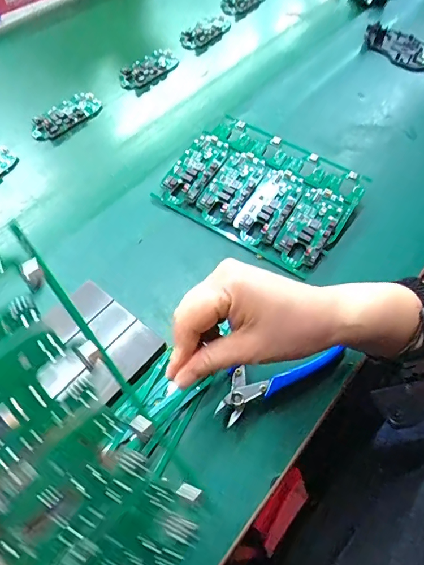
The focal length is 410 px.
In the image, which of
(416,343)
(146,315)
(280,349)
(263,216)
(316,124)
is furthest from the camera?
(316,124)

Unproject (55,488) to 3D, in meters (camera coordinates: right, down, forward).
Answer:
(-0.073, 0.096, 0.191)

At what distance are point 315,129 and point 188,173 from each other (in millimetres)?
196

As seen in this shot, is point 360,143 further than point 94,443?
Yes

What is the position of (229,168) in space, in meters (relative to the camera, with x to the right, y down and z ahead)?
(0.019, -0.127, 0.463)

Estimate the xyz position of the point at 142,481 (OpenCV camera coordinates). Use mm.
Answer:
(-36, 104, 212)

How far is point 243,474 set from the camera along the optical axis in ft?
1.056

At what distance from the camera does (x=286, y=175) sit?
0.456 m

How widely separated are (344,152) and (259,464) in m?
0.383

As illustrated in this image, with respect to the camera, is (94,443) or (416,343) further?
(416,343)

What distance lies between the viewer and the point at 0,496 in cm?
17.8

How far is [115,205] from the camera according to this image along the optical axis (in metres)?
0.456

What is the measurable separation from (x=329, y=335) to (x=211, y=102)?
0.397 m

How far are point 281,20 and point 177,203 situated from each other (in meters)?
0.462

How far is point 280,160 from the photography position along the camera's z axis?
47.6 cm

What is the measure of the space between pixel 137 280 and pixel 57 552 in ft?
0.797

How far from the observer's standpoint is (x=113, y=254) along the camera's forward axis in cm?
41.1

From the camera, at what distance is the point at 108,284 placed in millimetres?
389

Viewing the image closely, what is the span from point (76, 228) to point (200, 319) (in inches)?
9.32

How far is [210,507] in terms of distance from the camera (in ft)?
1.009

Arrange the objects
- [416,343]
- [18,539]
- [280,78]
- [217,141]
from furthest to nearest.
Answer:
1. [280,78]
2. [217,141]
3. [416,343]
4. [18,539]

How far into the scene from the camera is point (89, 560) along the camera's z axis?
193 mm
